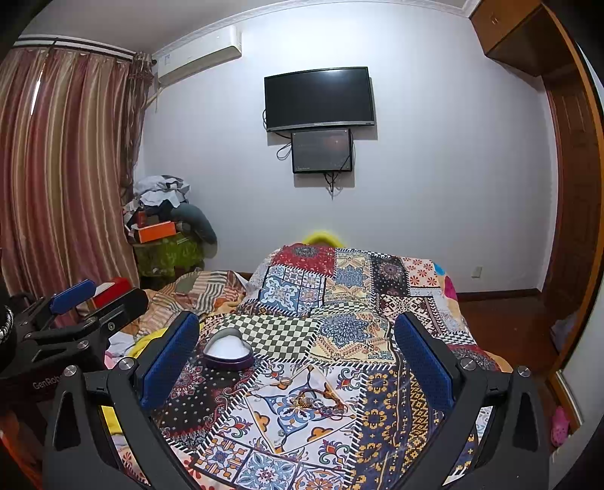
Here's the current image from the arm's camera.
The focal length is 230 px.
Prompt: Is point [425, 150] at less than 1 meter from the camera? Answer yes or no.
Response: No.

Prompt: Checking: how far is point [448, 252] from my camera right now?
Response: About 143.1 centimeters.

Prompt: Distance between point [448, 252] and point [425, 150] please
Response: About 74.4 centimeters.

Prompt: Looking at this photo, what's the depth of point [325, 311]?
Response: About 64.2 centimeters.

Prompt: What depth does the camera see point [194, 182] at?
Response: About 175.1 centimeters.

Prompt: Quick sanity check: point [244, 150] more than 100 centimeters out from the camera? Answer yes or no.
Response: Yes.

